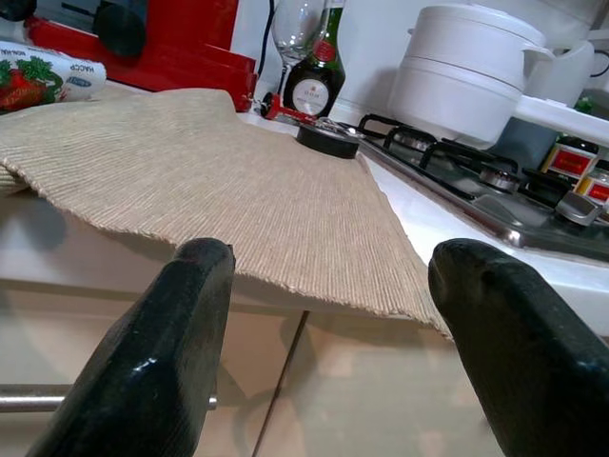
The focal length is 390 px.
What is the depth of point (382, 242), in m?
0.203
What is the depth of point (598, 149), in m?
0.662
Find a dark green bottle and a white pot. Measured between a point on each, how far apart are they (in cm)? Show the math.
Dark green bottle: pixel (316, 80), depth ≈ 60.3 cm
White pot: pixel (482, 40), depth ≈ 52.7 cm
Offset across the image ≈ 22.9 cm
Depth offset = 60.3 − 52.7 = 7.6 cm
Total distance = √(offset across the image² + depth offset²) = √(22.9² + 7.6²) = 24.1 cm
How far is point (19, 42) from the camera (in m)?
0.472
